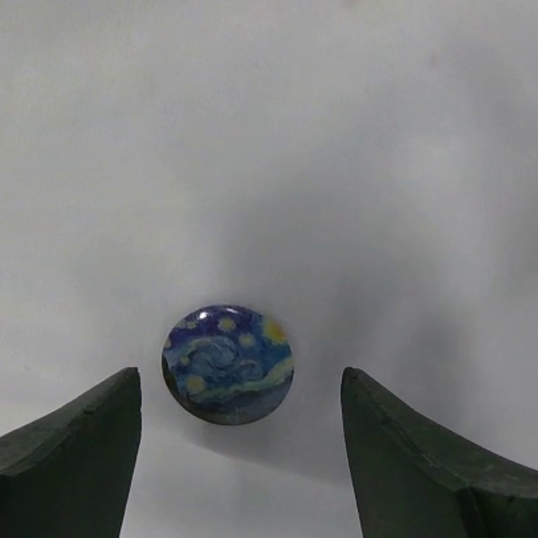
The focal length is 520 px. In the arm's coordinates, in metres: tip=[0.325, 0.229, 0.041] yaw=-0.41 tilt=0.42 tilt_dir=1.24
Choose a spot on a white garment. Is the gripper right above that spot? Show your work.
White garment: at (428, 182)
Spot straight below the gripper: (244, 343)
Gap right in the picture ~ 0.052 m
Gap up in the picture ~ 0.051 m
Picture right, in the arm's axes = (cos(yaw), sin(yaw)) = (cos(-0.41), sin(-0.41)) = (0.917, -0.399)
Picture up, in the arm's axes = (-sin(yaw), cos(yaw)) = (0.399, 0.917)
Move = gap right * picture right + gap up * picture up = 0.052 * (0.917, -0.399) + 0.051 * (0.399, 0.917) = (0.068, 0.026) m
New position = tip + move = (0.325, 0.229) + (0.068, 0.026) = (0.393, 0.255) m
Distance to move = sqrt(0.068**2 + 0.026**2) = 0.073 m
Lined up (within 0.02 m)? 0.073 >= 0.02, so no
